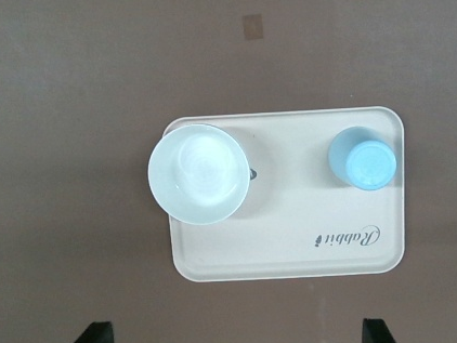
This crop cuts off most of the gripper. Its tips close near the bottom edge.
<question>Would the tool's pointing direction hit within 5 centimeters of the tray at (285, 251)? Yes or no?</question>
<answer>no</answer>
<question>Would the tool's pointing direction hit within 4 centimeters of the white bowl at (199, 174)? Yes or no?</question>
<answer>no</answer>
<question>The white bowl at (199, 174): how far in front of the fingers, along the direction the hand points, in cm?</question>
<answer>37.0 centimeters</answer>
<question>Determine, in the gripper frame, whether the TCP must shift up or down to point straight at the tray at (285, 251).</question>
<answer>down</answer>
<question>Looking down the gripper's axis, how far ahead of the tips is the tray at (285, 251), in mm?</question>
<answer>393 millimeters</answer>
